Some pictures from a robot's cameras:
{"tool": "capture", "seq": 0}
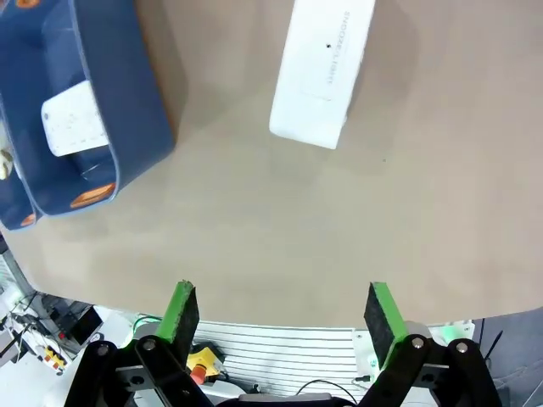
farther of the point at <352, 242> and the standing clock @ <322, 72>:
The point at <352, 242>.
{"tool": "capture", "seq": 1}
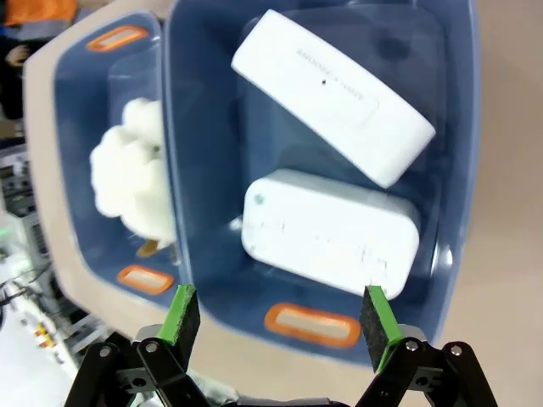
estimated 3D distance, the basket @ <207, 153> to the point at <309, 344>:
0.173 meters.
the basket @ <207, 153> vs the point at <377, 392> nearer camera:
The point at <377, 392>.
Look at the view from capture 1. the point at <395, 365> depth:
0.086 meters.
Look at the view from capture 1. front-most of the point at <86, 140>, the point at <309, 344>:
The point at <309, 344>.
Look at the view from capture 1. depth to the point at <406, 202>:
0.218 meters.
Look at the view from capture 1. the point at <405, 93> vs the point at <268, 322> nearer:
The point at <405, 93>.
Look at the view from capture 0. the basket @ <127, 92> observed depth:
0.242 meters.
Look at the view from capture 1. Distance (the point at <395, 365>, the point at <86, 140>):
0.393 meters.
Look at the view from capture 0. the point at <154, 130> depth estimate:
0.280 meters.
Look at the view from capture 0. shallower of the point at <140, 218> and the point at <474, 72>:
The point at <474, 72>.
